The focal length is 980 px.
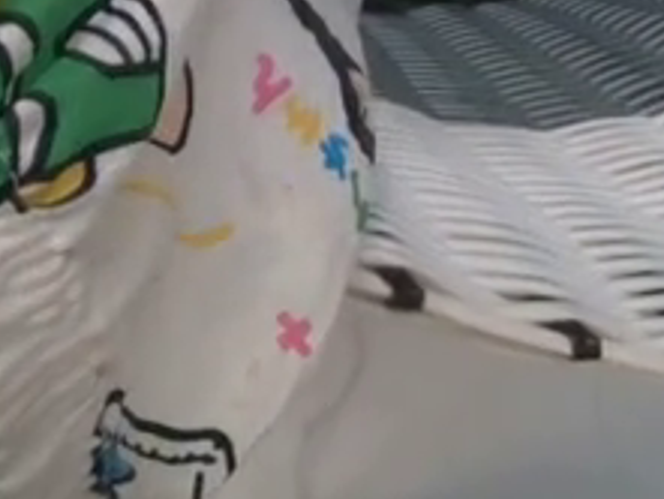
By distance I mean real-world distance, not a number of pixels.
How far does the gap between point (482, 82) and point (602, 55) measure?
0.198ft

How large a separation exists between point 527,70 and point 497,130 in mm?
78

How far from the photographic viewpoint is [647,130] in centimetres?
34.4

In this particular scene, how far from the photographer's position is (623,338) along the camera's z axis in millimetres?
225

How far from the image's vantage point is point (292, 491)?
2.814ft

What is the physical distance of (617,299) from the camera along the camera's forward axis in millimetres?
240

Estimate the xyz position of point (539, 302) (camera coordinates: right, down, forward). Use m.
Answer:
(0.047, 0.011, 0.226)

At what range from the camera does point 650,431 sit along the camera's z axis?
985 mm

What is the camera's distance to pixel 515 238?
0.831 feet

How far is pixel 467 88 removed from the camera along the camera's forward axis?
1.277 ft

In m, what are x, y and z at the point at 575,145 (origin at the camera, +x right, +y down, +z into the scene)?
(0.083, -0.036, 0.335)

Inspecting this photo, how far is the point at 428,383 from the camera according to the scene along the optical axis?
0.861 metres

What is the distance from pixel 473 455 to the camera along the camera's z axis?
0.912 metres

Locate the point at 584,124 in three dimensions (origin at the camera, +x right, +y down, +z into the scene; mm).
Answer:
(90, -45, 353)
